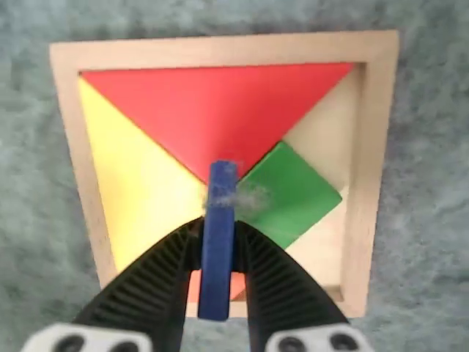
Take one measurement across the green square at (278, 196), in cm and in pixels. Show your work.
Real size ≈ 3.5 cm
Opposite edges: (252, 170), (310, 228)
Apparent size = sqrt((310 - 252)^2 + (228 - 170)^2) = 82 px
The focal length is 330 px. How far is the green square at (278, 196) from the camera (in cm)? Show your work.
Depth = focal length * real size / apparent size = 330 * 3.5 / 82 = 14.1 cm
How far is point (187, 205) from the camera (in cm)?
14.1
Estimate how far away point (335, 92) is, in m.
0.124
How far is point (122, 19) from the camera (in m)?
0.126
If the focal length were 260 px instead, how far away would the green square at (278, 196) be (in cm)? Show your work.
Depth = focal length * real size / apparent size = 260 * 3.5 / 82 = 11.1 cm
